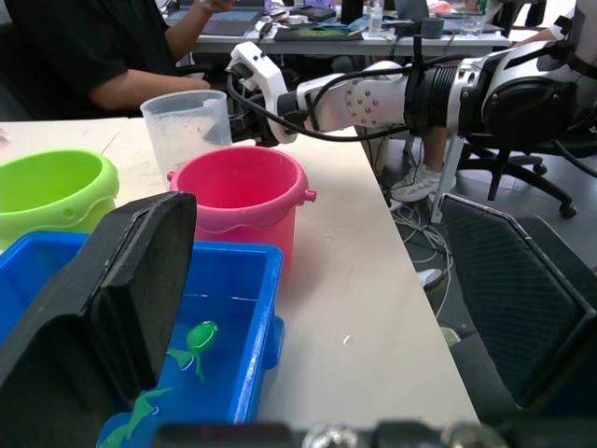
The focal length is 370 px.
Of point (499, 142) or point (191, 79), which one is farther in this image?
point (191, 79)

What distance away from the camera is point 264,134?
1.372ft

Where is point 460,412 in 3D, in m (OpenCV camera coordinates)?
(0.106, 0.122, 0.234)

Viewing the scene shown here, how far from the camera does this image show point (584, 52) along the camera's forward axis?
0.850ft

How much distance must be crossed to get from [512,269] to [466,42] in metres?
1.163

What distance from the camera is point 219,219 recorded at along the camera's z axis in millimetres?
266

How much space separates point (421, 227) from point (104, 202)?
4.146 ft

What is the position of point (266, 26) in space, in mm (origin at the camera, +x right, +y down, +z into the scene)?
(-92, -586, 1078)

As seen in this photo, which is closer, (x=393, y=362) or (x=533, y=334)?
(x=533, y=334)

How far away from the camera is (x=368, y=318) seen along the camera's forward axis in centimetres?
29.4

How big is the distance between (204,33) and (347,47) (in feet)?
1.352

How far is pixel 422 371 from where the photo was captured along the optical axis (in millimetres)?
257

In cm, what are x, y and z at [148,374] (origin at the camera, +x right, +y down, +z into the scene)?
(-2.8, 2.9, 6.9)

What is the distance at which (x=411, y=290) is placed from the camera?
31.8 cm

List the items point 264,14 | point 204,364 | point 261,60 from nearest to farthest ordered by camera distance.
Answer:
point 204,364 → point 261,60 → point 264,14

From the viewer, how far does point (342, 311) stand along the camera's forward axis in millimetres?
302

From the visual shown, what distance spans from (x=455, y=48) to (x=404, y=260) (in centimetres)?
92.3

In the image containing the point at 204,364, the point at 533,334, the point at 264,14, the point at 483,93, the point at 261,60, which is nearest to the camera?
the point at 533,334

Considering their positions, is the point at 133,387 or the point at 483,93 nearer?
the point at 133,387

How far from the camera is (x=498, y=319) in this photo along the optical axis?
0.242 feet

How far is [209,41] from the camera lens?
101.8 centimetres

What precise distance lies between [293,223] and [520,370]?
0.251m

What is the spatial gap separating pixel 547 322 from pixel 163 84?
979 mm
